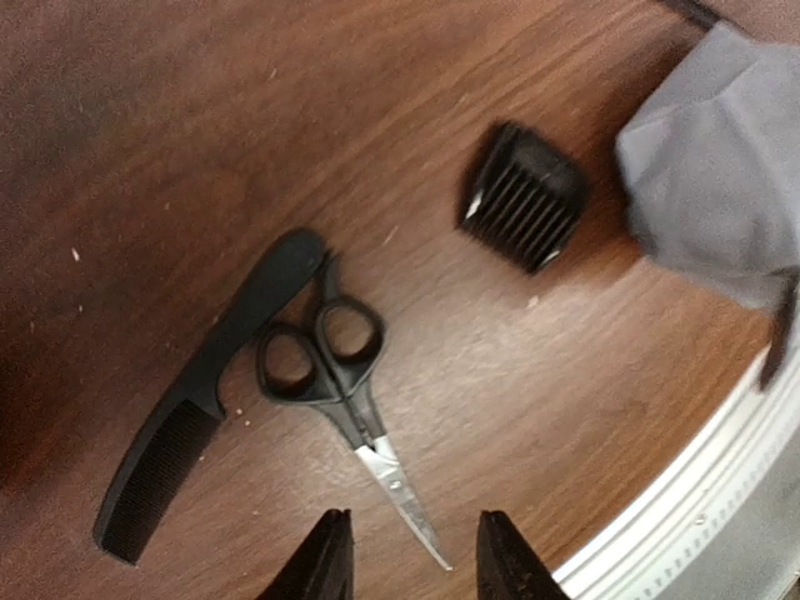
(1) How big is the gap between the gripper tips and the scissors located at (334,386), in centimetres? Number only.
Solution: 8.0
